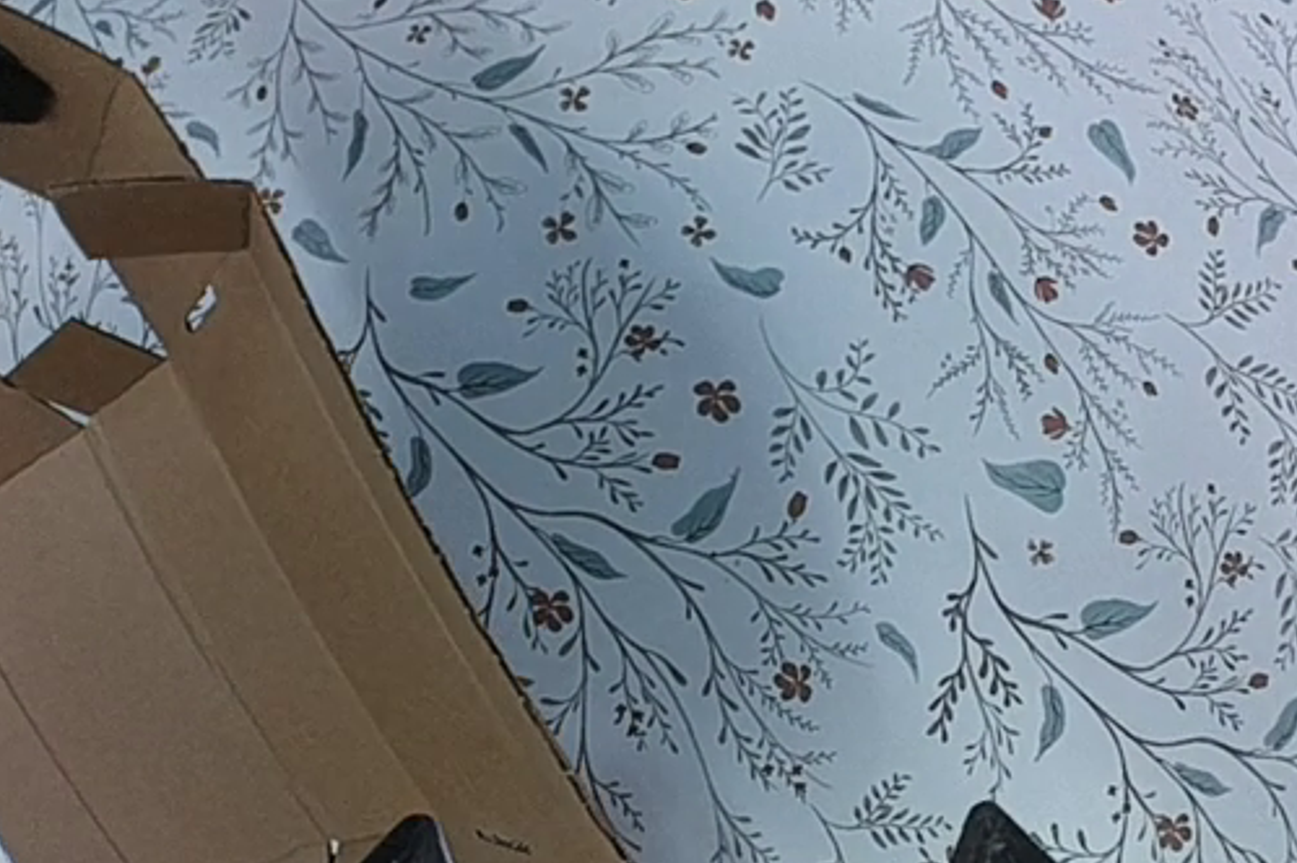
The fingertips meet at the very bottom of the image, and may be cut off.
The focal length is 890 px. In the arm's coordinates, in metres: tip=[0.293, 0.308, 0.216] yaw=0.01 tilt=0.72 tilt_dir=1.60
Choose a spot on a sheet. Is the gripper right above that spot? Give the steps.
Sheet: pixel (139, 562)
Where the gripper would land: (706, 727)
Gap right in the image: about -0.191 m
Gap up in the image: about 0.049 m
Image right, in the arm's axes = (cos(yaw), sin(yaw)) = (cos(0.01), sin(0.01)) = (1.000, 0.010)
Image up, in the arm's axes = (-sin(yaw), cos(yaw)) = (-0.010, 1.000)
Move = gap right * image right + gap up * image up = -0.191 * (1.000, 0.010) + 0.049 * (-0.010, 1.000) = (-0.191, 0.047) m
Goal = tip + move = (0.293, 0.308) + (-0.191, 0.047) = (0.102, 0.355) m
Distance to move = sqrt((-0.191)^2 + 0.047^2) = 0.197 m
Lined up (within 0.02 m)? 0.197 >= 0.02, so no
